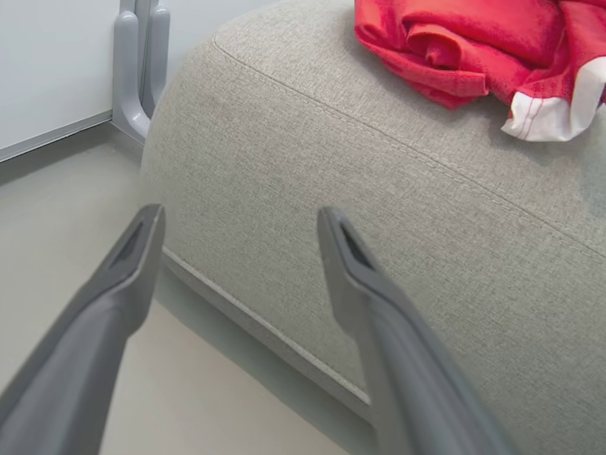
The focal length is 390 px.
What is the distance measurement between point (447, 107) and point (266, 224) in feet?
0.51

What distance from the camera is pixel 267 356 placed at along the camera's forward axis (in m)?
0.48

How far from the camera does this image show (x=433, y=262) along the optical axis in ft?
0.91

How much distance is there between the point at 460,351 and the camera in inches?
11.65

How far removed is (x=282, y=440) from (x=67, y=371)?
1.375 feet

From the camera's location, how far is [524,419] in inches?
12.04

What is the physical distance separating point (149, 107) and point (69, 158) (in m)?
0.16

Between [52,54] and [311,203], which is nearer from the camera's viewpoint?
[311,203]

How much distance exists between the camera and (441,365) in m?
0.07

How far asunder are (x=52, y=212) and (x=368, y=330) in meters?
0.54

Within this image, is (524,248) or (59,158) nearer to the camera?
(524,248)

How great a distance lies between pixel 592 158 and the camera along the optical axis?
29.9 centimetres

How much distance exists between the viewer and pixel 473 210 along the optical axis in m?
0.27

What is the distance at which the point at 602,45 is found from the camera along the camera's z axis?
10.05 inches

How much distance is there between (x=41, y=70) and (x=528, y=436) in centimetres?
60.7

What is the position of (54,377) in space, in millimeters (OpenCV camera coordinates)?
(-39, 24, 57)

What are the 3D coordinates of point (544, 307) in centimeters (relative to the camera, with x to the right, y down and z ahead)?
(14.8, 4.9, 26.9)

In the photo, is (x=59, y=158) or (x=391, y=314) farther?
(x=59, y=158)

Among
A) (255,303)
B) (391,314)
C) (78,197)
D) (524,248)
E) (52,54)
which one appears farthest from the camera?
(78,197)

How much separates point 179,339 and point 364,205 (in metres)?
0.29

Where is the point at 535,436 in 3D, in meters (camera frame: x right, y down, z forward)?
(0.164, 0.148, 0.310)

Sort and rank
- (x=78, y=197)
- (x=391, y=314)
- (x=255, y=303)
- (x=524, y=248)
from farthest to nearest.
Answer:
1. (x=78, y=197)
2. (x=255, y=303)
3. (x=524, y=248)
4. (x=391, y=314)

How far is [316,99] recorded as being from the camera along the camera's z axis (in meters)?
0.28
